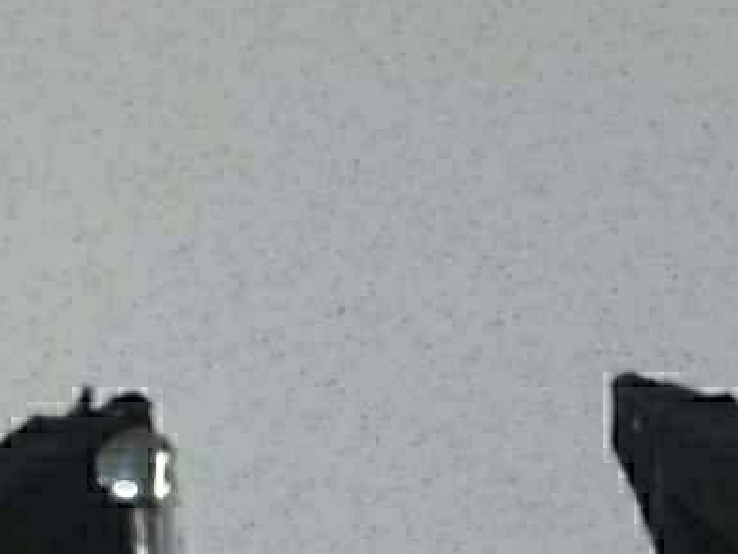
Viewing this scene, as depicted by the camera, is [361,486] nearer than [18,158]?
Yes

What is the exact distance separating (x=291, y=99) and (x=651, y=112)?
15.6 centimetres

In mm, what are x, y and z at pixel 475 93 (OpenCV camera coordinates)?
(45, -77, 515)

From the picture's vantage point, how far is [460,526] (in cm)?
40.4

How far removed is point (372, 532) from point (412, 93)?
201 mm

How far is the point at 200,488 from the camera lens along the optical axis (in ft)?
1.42

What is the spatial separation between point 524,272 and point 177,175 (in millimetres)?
161

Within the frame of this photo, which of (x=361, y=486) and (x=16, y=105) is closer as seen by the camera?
(x=361, y=486)

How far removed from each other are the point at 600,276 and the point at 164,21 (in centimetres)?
25.8

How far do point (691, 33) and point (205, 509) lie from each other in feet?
0.91

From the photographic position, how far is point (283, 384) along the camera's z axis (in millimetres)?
453

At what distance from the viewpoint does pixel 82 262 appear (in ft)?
1.65

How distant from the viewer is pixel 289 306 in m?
0.47

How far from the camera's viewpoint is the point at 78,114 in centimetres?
56.1

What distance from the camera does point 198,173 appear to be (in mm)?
524

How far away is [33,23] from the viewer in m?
0.61

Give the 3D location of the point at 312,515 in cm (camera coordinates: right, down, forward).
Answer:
(-1.9, 8.1, 41.6)

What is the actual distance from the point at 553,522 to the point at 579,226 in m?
0.12

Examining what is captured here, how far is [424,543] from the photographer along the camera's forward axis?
402mm

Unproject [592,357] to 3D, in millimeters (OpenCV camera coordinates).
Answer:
(79, 29, 430)
